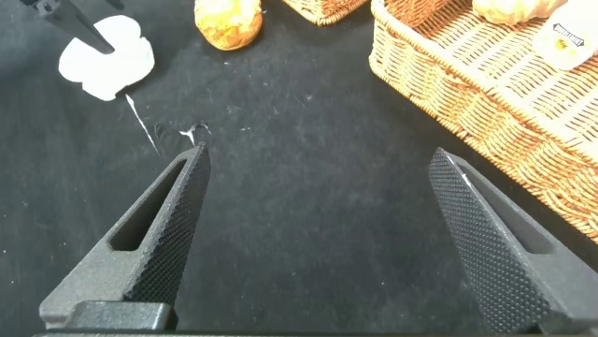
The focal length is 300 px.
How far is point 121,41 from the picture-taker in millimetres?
356

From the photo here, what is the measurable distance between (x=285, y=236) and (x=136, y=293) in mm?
187

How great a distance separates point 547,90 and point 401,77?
0.13 meters

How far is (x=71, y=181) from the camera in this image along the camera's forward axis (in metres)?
0.32

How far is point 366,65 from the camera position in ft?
1.04

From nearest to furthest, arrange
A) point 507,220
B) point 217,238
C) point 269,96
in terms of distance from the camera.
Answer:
point 507,220 < point 217,238 < point 269,96

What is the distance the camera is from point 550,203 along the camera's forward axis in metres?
0.22

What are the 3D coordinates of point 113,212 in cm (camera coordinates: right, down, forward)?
(-18.0, 4.0, 29.6)

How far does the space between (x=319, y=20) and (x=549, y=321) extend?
0.35 m

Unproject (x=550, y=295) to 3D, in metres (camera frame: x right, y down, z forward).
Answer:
(0.060, 0.029, 0.071)

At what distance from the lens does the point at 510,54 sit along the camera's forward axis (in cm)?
29.3

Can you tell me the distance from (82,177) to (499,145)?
39.7 cm

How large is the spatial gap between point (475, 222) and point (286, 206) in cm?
18.0

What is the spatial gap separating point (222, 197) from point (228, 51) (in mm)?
191

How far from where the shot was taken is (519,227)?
91 mm

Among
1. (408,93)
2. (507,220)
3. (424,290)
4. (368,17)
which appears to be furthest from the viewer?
(368,17)

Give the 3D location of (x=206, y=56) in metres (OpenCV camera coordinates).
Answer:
(-0.110, -0.140, 0.369)

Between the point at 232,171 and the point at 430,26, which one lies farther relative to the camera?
the point at 430,26

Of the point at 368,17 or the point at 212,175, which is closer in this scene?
the point at 212,175

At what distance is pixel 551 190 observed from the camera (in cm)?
21.7

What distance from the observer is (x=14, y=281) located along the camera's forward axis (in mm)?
281

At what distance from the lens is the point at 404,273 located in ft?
0.74

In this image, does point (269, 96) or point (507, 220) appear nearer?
point (507, 220)
